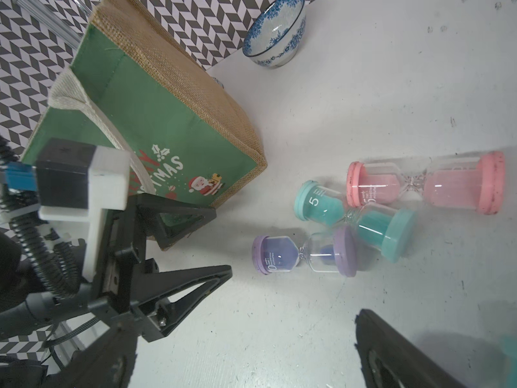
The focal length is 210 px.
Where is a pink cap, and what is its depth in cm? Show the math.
Pixel: (355, 166)
Edge pixels: (352, 206), (357, 161)
Size in the image = sqrt((357 - 352)**2 + (206 - 161)**2) = 45 px
Physical size ~ 4.3 cm
Depth = focal length * physical size / size in the image = 210 * 4.3 / 45 = 20.1 cm
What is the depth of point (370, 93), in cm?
27.2
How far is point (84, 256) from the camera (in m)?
0.171
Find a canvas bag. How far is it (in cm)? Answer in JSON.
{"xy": [133, 97], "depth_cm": 22.0}
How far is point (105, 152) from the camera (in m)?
0.140
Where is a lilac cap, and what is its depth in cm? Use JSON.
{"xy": [344, 249], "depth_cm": 19.0}
